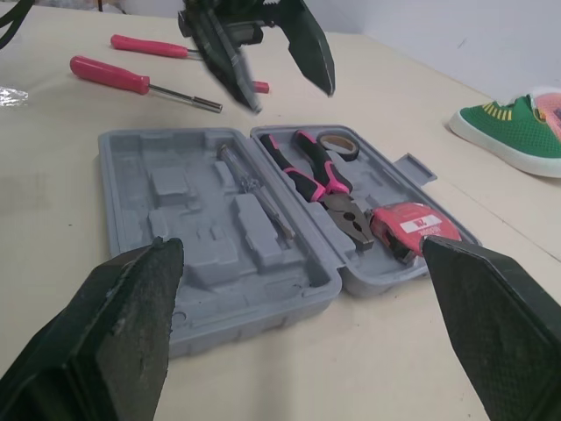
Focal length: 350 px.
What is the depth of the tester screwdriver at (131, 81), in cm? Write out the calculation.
Actual size ≈ 17.3 cm
Endpoints: (70, 63), (221, 109)
Size in pixels = √((221 − 70)² + (109 − 63)²) = 158 px
Distance = focal length × actual size ÷ size in pixels = 350 × 17.3 ÷ 158 = 38.3 cm
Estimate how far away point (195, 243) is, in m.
0.21
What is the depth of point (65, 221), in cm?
21.9
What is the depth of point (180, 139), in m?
0.29
